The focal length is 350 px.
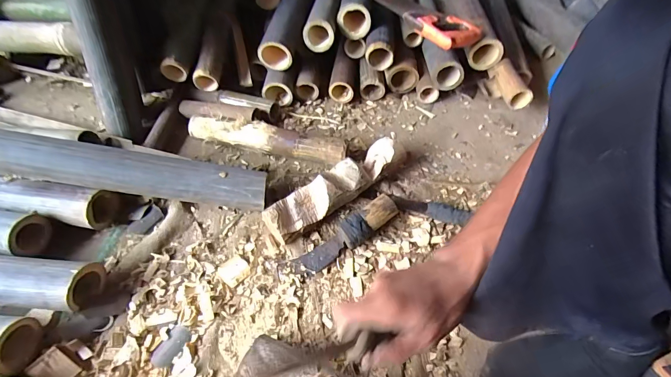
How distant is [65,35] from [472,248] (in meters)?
0.82

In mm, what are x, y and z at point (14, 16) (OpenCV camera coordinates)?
(-682, -366, 737)

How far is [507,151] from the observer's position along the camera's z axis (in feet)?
2.42

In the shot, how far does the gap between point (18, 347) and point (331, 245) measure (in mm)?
450

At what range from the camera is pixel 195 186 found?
1.946ft

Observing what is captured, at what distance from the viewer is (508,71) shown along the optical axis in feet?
2.47

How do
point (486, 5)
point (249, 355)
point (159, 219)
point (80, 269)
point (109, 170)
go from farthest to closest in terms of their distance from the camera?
point (486, 5)
point (159, 219)
point (109, 170)
point (80, 269)
point (249, 355)

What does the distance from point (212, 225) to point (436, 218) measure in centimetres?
41.0

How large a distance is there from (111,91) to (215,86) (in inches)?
8.22

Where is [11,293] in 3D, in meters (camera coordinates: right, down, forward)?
(-0.457, 0.148, 0.489)

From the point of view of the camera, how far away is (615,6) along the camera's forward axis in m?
0.22

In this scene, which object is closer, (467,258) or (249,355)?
(467,258)

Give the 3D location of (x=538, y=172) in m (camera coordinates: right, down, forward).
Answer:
(0.155, -0.012, 0.265)

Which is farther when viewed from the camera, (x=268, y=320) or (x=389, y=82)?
(x=389, y=82)

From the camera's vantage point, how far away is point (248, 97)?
820 mm

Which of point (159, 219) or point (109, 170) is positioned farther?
point (159, 219)

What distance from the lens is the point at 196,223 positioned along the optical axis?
64.0 cm

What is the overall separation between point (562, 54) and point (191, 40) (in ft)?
3.08

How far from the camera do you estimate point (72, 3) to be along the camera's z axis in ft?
2.12

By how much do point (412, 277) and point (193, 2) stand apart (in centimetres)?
97.9

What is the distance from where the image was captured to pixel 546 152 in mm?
254

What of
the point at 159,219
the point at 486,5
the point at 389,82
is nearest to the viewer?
the point at 159,219

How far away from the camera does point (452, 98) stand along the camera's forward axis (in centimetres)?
84.5
